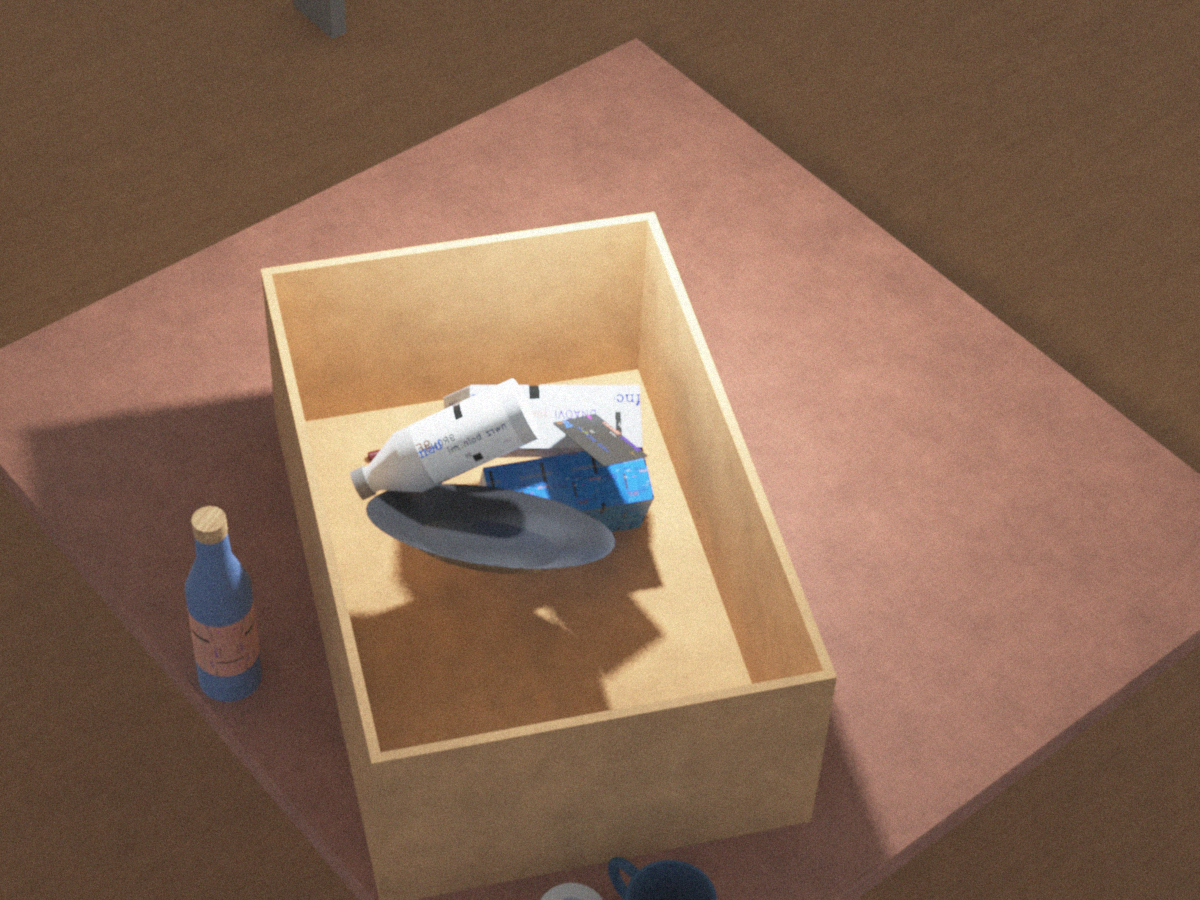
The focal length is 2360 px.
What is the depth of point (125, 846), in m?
3.007
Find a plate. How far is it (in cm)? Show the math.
Position in the image: (491, 528)
Opposite edges: (366, 511), (613, 547)
Size in the image = sqrt((613 - 366)**2 + (547 - 511)**2) = 250 px
Real size ~ 22.9 cm
Depth = focal length * real size / size in the image = 2360 * 22.9 / 250 = 216.2 cm
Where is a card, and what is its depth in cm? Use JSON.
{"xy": [600, 439], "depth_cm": 225.7}
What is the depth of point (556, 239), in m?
2.369
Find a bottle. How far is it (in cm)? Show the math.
Position in the image: (221, 613)
Opposite edges: (187, 608), (252, 599)
Size in the image = sqrt((252 - 187)**2 + (608 - 599)**2) = 66 px
Real size ~ 5.9 cm
Depth = focal length * real size / size in the image = 2360 * 5.9 / 66 = 211.0 cm
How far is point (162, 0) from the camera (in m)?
4.187
